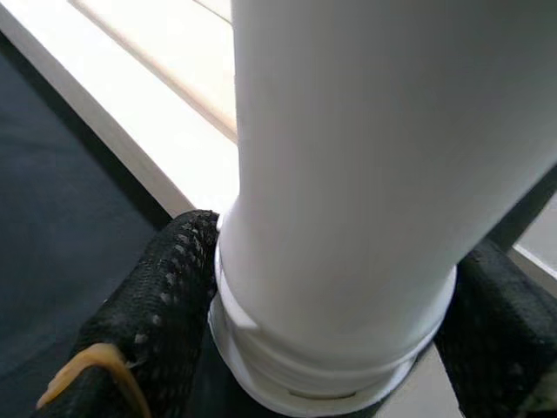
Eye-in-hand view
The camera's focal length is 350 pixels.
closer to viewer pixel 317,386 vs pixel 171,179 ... pixel 317,386
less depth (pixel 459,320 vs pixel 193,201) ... pixel 459,320
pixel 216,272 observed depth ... 74 millimeters
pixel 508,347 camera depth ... 58 millimeters
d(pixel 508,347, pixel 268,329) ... 41 millimeters
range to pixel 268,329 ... 64 millimeters
